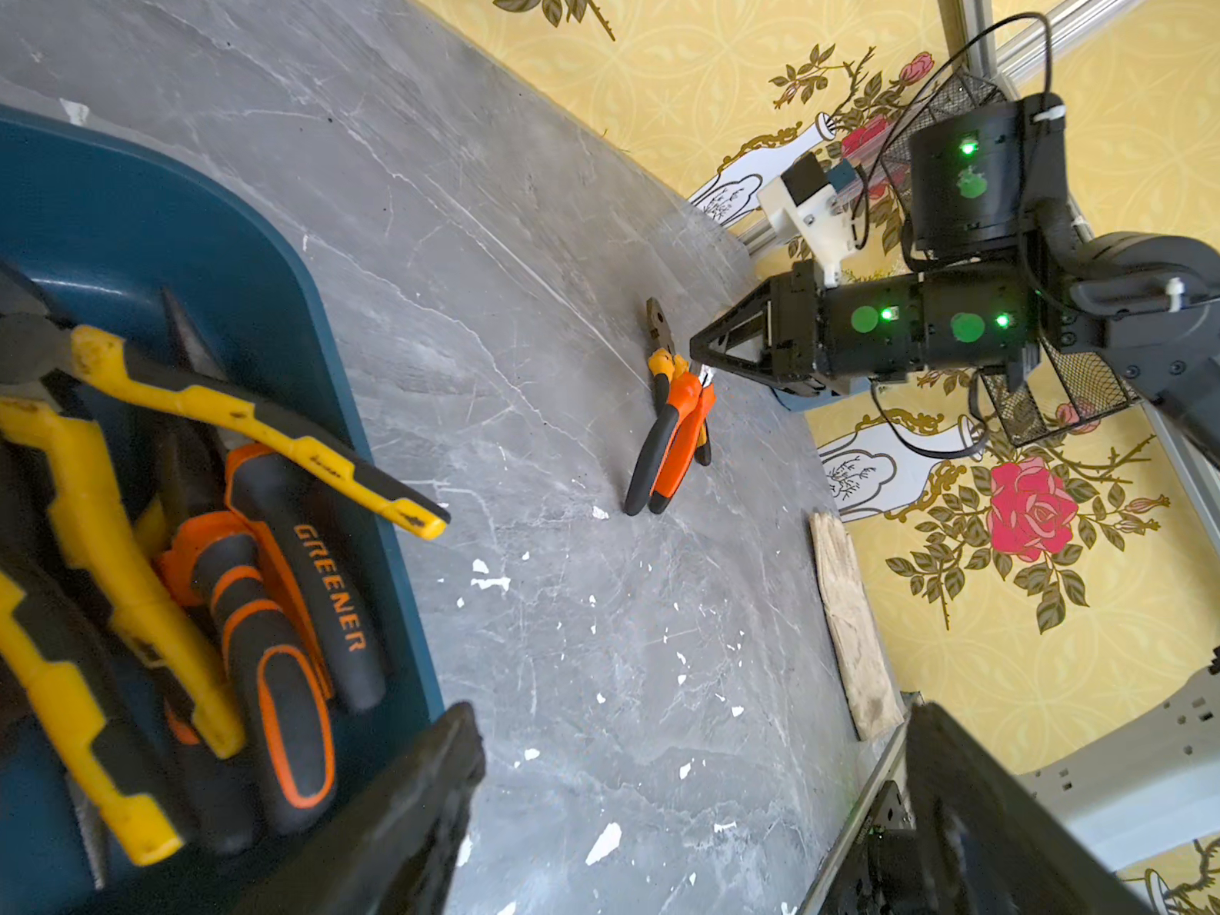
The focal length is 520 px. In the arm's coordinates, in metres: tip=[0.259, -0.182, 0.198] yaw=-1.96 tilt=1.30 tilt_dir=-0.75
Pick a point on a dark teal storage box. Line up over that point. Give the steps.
Dark teal storage box: pixel (111, 224)
Going straight down, the gripper lands at: (286, 799)
Gap right in the image ~ -0.133 m
Gap up in the image ~ 0.150 m
Image right, in the arm's axes = (cos(yaw), sin(yaw)) = (cos(-1.96), sin(-1.96)) = (-0.379, -0.925)
Image up, in the arm's axes = (-sin(yaw), cos(yaw)) = (0.925, -0.379)
Move = gap right * image right + gap up * image up = -0.133 * (-0.379, -0.925) + 0.150 * (0.925, -0.379) = (0.189, 0.066) m
Goal = tip + move = (0.259, -0.182) + (0.189, 0.066) = (0.448, -0.116) m
Distance to move = sqrt(0.189**2 + 0.066**2) = 0.200 m
Lined up before the move (within 0.02 m)? 0.200 >= 0.02, so no
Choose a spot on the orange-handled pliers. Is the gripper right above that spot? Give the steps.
Orange-handled pliers: pixel (670, 445)
Going straight down, the gripper lands at: (286, 799)
Gap right in the image ~ 0.162 m
Gap up in the image ~ 0.226 m
Image right, in the arm's axes = (cos(yaw), sin(yaw)) = (cos(-1.96), sin(-1.96)) = (-0.379, -0.925)
Image up, in the arm's axes = (-sin(yaw), cos(yaw)) = (0.925, -0.379)
Move = gap right * image right + gap up * image up = 0.162 * (-0.379, -0.925) + 0.226 * (0.925, -0.379) = (0.148, -0.236) m
Goal = tip + move = (0.259, -0.182) + (0.148, -0.236) = (0.407, -0.418) m
Distance to move = sqrt(0.148**2 + (-0.236)**2) = 0.279 m
Lined up (within 0.02 m)? 0.279 >= 0.02, so no
